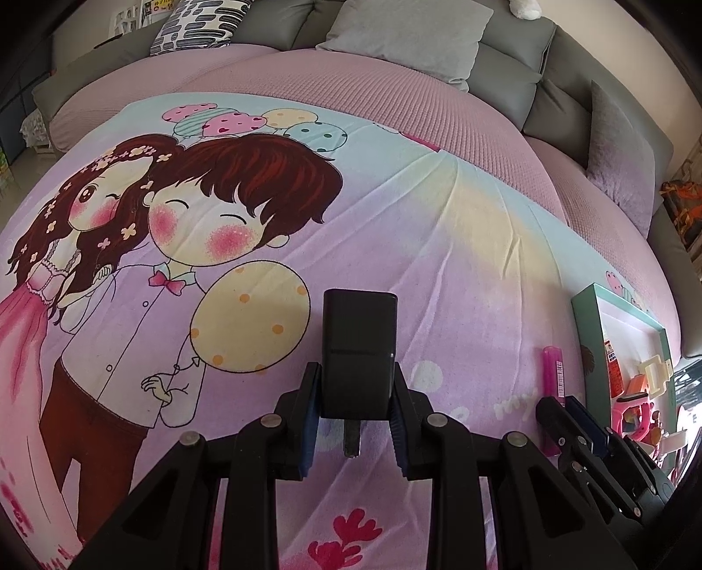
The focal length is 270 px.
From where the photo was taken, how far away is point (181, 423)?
9.9cm

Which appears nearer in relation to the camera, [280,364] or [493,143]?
[280,364]

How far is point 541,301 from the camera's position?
0.594 feet

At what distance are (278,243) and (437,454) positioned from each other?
0.134 meters

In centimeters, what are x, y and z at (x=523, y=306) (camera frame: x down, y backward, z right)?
(0.3, -17.3, 13.1)

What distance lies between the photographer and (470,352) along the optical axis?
14.7cm

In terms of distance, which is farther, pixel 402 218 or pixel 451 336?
pixel 402 218

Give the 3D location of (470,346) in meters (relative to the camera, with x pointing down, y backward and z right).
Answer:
(0.027, -0.149, 0.072)

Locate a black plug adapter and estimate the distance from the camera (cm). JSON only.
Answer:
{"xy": [357, 351], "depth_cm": 9.7}

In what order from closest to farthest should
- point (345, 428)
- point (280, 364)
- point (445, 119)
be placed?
point (345, 428) < point (280, 364) < point (445, 119)

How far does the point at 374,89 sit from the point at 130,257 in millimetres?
410

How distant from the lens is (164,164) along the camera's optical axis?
160 mm

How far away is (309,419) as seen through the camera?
83 mm

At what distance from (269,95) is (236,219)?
10.61 inches

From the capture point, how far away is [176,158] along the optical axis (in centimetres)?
16.5

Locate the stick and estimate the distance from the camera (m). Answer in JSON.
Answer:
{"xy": [553, 373], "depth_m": 0.146}

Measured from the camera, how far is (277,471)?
0.065 meters

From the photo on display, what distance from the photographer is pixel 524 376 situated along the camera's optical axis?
0.148 metres

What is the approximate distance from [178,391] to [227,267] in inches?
2.89
